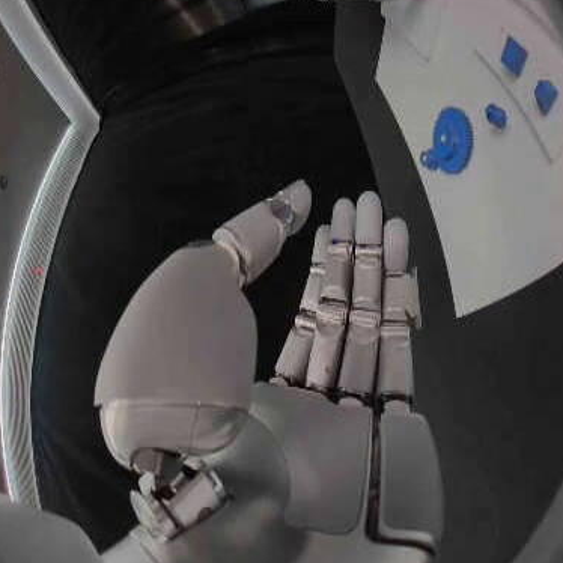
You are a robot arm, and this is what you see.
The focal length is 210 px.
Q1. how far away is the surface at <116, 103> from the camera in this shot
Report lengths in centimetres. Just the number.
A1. 96.3

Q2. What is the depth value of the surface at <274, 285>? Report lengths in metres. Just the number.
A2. 0.595

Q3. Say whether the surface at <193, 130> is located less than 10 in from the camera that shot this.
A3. no

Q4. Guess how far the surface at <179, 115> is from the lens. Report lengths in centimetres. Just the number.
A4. 83.1

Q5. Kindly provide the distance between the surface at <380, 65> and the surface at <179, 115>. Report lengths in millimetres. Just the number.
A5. 958

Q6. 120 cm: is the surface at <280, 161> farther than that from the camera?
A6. no

